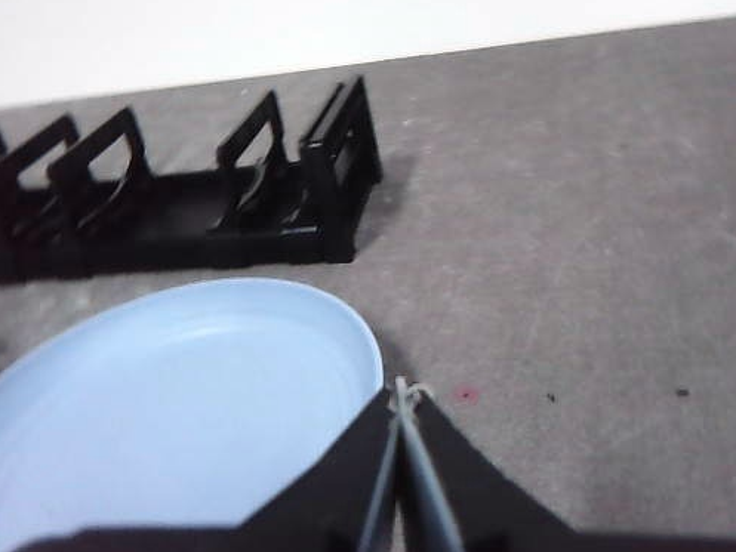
| distance from the blue plate at x=160, y=425 to the rack at x=145, y=203 | 0.248m |
| the rack at x=145, y=203 depth from viewpoint | 0.523m |
| the blue plate at x=160, y=425 distance from viewpoint | 0.322m |
| pixel x=662, y=391 distance to camera | 0.272m |
| camera-to-pixel x=338, y=280 distance | 0.397m |
| pixel x=5, y=333 distance to camera | 0.422m |
| pixel x=119, y=508 vs pixel x=277, y=92 nearer camera | pixel x=119, y=508 |
